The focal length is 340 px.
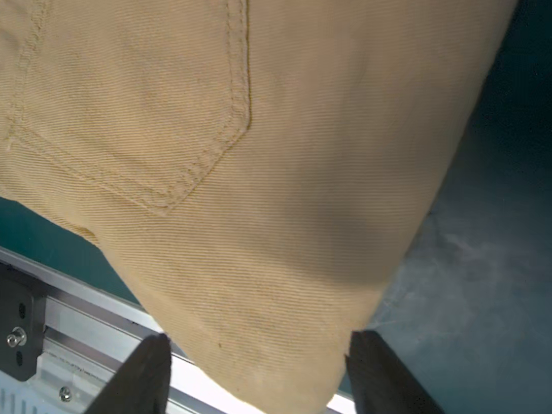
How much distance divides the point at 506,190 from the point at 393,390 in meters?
0.11

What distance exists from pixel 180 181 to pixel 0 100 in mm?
104

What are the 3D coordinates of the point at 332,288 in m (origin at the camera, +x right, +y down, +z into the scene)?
(0.024, 0.032, 0.155)

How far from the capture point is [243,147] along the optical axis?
0.15 m

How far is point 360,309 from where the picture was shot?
0.16 m

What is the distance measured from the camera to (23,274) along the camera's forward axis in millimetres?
241

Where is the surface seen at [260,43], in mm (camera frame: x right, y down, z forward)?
(-7, -63, 135)

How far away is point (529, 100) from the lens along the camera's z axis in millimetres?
145

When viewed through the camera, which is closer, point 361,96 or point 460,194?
point 361,96

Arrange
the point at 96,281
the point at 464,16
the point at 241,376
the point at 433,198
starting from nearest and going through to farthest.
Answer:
the point at 464,16 → the point at 433,198 → the point at 241,376 → the point at 96,281

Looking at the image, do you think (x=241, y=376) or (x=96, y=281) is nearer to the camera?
(x=241, y=376)

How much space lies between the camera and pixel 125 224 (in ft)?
0.53

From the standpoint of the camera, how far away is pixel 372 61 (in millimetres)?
131

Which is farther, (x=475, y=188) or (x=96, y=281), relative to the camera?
(x=96, y=281)

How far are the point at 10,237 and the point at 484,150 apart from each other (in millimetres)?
306

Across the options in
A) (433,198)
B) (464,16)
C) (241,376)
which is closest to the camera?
(464,16)

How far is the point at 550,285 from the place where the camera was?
6.16 inches

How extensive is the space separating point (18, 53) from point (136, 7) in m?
0.07

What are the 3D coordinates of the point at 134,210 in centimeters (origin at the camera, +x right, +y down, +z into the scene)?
(-6.8, 0.1, 15.8)

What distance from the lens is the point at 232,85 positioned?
0.14 metres

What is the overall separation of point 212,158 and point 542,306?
153 mm

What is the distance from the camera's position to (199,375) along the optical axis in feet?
0.71

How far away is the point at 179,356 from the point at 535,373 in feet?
0.59
